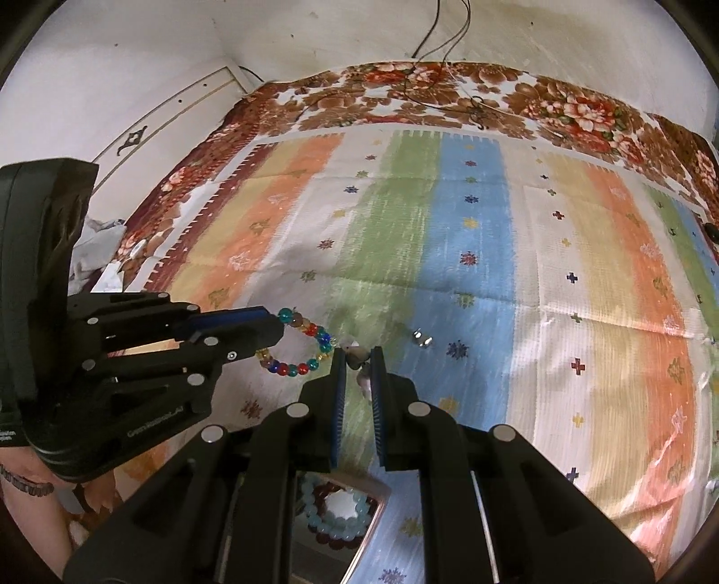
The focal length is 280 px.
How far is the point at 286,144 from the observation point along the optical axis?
596 millimetres

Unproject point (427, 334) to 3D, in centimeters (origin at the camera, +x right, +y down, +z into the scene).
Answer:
(6.9, 4.4, 27.5)

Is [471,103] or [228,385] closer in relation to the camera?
[228,385]

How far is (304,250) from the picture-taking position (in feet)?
1.222

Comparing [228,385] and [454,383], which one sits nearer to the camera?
[454,383]

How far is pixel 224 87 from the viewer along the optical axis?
32.79 inches

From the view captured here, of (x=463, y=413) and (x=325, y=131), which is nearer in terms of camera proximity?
(x=463, y=413)

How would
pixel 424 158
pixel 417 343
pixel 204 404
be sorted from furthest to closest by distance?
pixel 424 158 → pixel 417 343 → pixel 204 404

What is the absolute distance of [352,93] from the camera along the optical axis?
0.698 meters

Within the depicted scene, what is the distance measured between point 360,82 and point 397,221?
70.1cm

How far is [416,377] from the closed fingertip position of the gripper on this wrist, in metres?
0.142

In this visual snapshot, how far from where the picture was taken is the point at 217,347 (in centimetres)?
11.1

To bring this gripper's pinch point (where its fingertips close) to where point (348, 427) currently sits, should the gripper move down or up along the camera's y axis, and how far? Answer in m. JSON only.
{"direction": "down", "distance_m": 0.092}

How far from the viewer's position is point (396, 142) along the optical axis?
50.2 centimetres

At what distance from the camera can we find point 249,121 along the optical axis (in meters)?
0.760

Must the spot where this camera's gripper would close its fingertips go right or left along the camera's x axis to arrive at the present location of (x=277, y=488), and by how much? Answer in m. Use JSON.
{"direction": "left", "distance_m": 0.020}

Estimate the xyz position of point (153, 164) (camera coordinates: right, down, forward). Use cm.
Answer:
(-70.9, -43.5, 67.7)

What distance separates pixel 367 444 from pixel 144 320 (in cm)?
20.6

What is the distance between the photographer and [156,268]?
430 mm

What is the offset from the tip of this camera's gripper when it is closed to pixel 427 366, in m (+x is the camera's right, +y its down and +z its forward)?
(0.065, 0.037, 0.127)

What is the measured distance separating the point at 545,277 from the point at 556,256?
4.4 cm

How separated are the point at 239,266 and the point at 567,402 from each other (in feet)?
1.476

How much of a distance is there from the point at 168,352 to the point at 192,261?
1.291 ft

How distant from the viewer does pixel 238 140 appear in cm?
68.9

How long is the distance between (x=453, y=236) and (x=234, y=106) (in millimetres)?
1080

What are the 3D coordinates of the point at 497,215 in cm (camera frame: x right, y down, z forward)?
(19.4, -10.6, 34.4)

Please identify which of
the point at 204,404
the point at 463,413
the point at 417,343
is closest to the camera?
the point at 204,404
